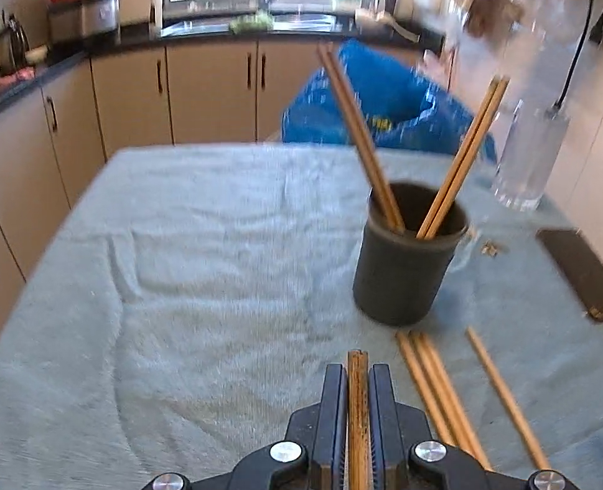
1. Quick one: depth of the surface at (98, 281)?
35cm
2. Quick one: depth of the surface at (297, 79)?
139cm
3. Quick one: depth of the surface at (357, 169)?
54cm
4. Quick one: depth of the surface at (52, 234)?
119cm
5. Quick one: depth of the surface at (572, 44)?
53cm
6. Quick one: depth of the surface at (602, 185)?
52cm
